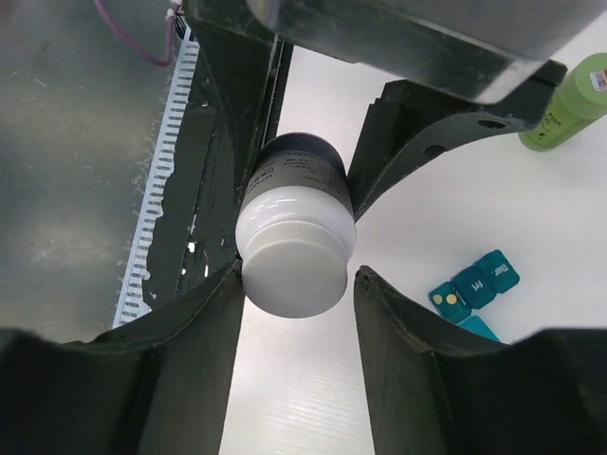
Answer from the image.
The image puts the surface at (243, 368) at a depth of 15.8 in.
Seen from the camera, the surface at (111, 319) lies at a depth of 16.6 in.
Relative to the camera, the surface at (207, 437) sits at a depth of 3.7 in.
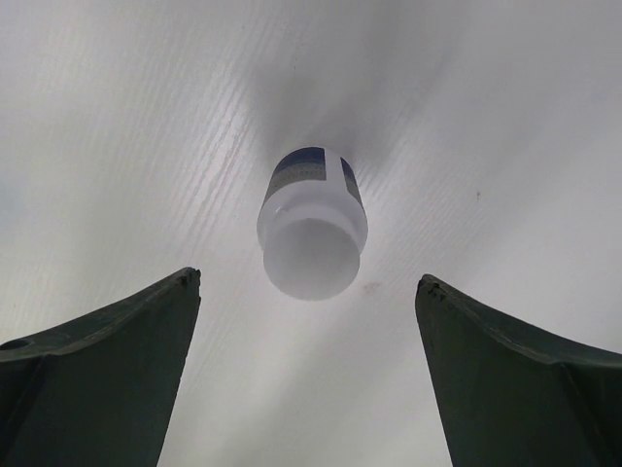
The image puts the surface at (576, 189) at a depth of 9.1 in.
Seen from the camera, the surface at (341, 22) lies at a depth of 7.5 in.
Relative to the camera, the surface at (308, 388) sits at a depth of 12.3 in.
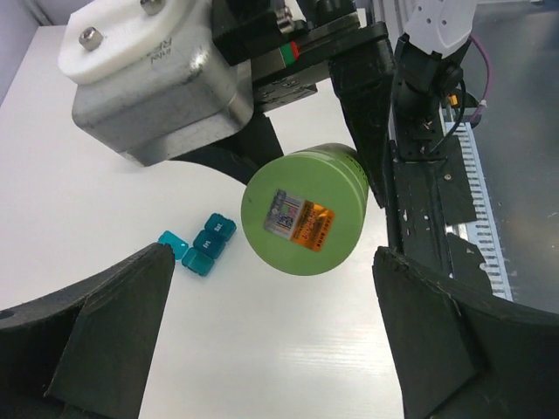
The image puts the surface at (191, 182) at a depth of 21.3 in.
Seen from the camera, the surface at (109, 340) lies at a depth of 3.7 in.
Relative to the camera, the surface at (272, 74) sits at a depth of 5.2 in.
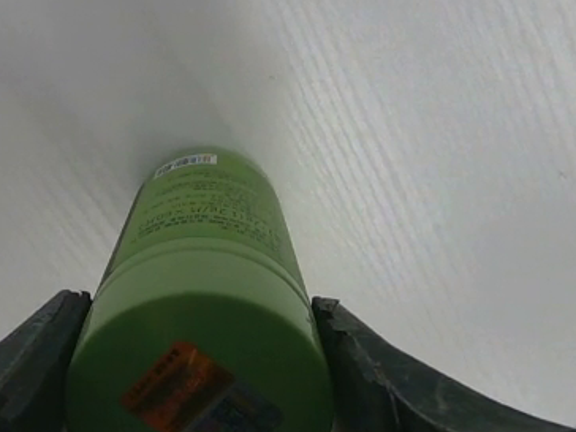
The image puts the surface at (138, 100) at a depth of 7.6 in.
Seen from the camera, the surface at (505, 307) lies at a depth of 9.1 in.
Relative to the camera, the surface at (356, 309) sits at a depth of 8.9 in.
